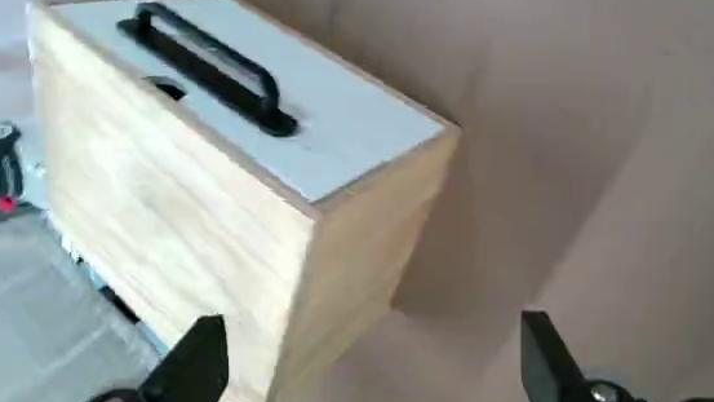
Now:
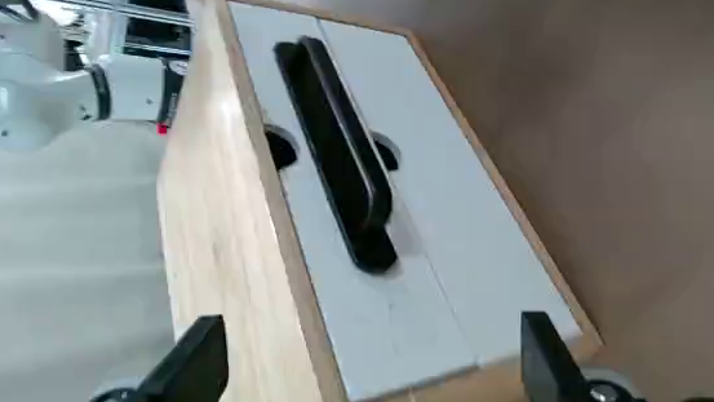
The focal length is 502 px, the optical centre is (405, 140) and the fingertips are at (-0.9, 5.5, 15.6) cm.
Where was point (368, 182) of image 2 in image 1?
[253, 81]
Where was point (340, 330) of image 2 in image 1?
[282, 171]
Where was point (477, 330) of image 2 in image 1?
[375, 145]
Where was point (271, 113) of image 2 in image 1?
[144, 68]
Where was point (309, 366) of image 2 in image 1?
[272, 195]
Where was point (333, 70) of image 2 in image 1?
[180, 19]
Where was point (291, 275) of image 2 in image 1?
[230, 155]
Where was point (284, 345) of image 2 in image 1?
[246, 201]
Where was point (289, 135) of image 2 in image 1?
[168, 79]
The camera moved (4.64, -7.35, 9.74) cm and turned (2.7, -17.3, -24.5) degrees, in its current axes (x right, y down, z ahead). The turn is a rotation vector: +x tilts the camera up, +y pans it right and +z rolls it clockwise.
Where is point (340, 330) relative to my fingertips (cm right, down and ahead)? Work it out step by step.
Same point in image 1: (282, 171)
Lens distortion: small
With the camera's turn undone = (282, 171) rotated by (-2.7, 17.3, 24.5) degrees = (425, 172)
Shift in y = 172 - 330 = -158 px
Pixels from centre = 172 - 140 = 32 px
Depth = (focal length × move down - pixels from centre × move ahead) / shift = (502 × (-7.35) - 32 × 9.74) / (-158) = (-3689.7 - 311.68) / (-158) = -4001.38 / (-158) = 25.3 cm
Right of the camera = (x - centre x) × depth / focal length = (340 - 405) × 25.3 / 502 = -3.3 cm
Down from the camera = (y - centre y) × depth / focal length = (330 - 140) × 25.3 / 502 = 9.6 cm
From the fingertips = (right, down, depth) - fingertips = (-3.3, 9.6, 25.3) - (-0.9, 5.5, 15.6) = (-2.4, 4.1, 9.7) cm
Would the fingertips close on that exact spot? no
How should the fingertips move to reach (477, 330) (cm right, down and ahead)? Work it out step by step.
Same point in image 1: (375, 145)
Lens distortion: small
With the camera's turn undone = (375, 145) rotated by (-2.7, 17.3, 24.5) degrees = (520, 188)
Shift in y = 188 - 330 = -142 px
Pixels from centre = 188 - 140 = 48 px
Depth = (focal length × move down - pixels from centre × move ahead) / shift = (502 × (-7.35) - 48 × 9.74) / (-142) = (-3689.7 - 467.52) / (-142) = -4157.22 / (-142) = 29.3 cm
Right of the camera = (x - centre x) × depth / focal length = (477 - 405) × 29.3 / 502 = 4.2 cm
Down from the camera = (y - centre y) × depth / focal length = (330 - 140) × 29.3 / 502 = 11.1 cm
From the fingertips = (right, down, depth) - fingertips = (4.2, 11.1, 29.3) - (-0.9, 5.5, 15.6) = (5.1, 5.6, 13.7) cm
Would the fingertips close on that exact spot? no
